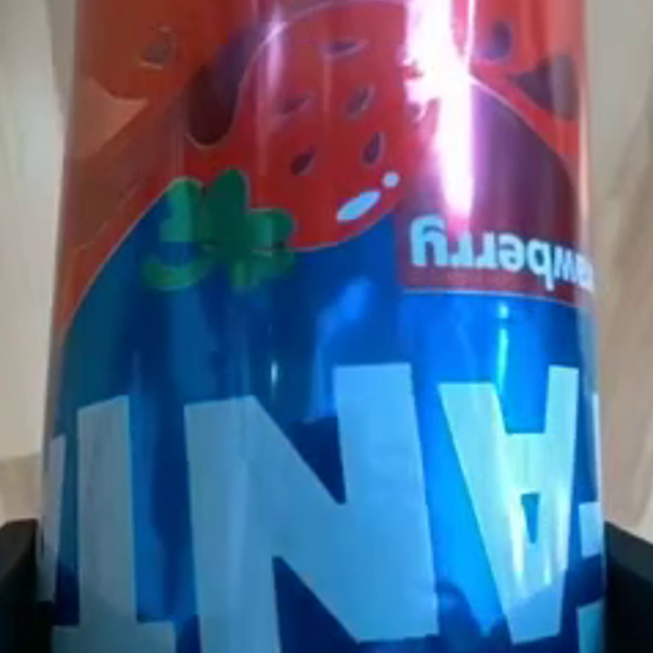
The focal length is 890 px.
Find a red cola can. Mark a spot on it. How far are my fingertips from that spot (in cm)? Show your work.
Where the fingertips would meet: pixel (330, 559), depth ≈ 10.9 cm
Red cola can: pixel (322, 566), depth ≈ 7.3 cm
Ahead = object depth - fingertip depth = 7.3 - 10.9 = -3.6 cm
Right of the fingertips ≈ -0.4 cm
Down from the fingertips ≈ -0.6 cm
Total distance = √(ahead² + right² + down²) = √((-3.6)² + (-0.4)² + (-0.6)²) = 3.7 cm
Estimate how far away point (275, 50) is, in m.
0.077
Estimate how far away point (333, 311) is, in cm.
7.5
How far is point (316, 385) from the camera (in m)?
0.074
